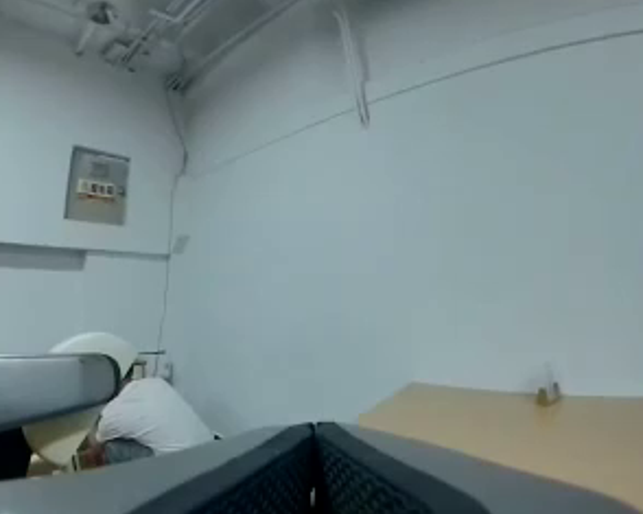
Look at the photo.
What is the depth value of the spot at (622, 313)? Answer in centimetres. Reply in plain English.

The spot at (622, 313) has a depth from the camera of 86 centimetres.

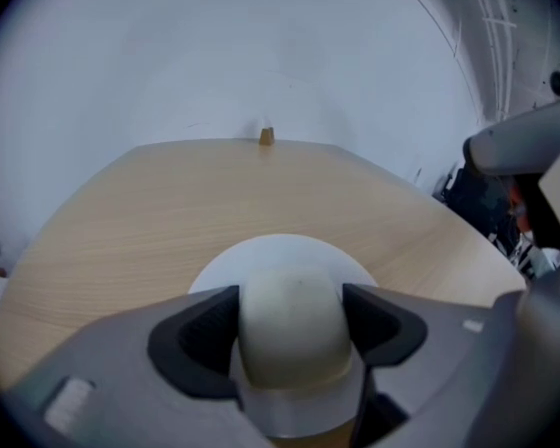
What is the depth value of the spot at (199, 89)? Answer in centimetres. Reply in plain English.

The spot at (199, 89) has a depth from the camera of 39 centimetres.

